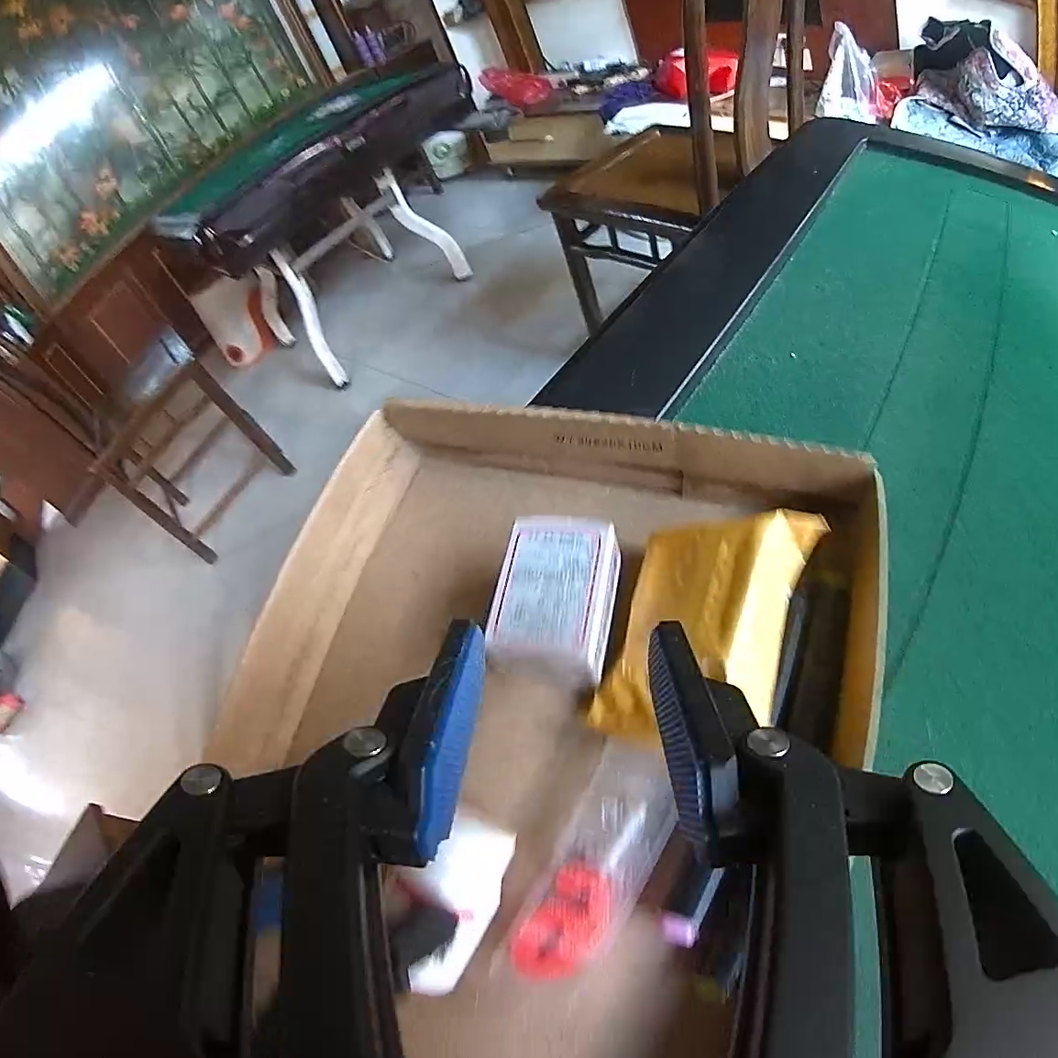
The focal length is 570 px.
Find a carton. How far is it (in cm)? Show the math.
Position in the image: (558, 592)
Opposite edges: (496, 584), (614, 606)
Apparent span = √((614 − 496)² + (606 − 584)²) = 120 px
Actual span ≈ 3.7 cm
Depth = focal length × actual span ÷ apparent span = 570 × 3.7 ÷ 120 = 17.6 cm
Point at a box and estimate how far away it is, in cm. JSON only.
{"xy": [352, 546], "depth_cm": 22.5}
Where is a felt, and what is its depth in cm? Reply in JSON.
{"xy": [985, 372], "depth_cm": 22.2}
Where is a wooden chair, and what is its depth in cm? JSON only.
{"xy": [754, 66], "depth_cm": 67.8}
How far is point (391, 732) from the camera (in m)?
0.083
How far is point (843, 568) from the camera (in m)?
0.174
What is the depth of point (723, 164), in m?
0.857
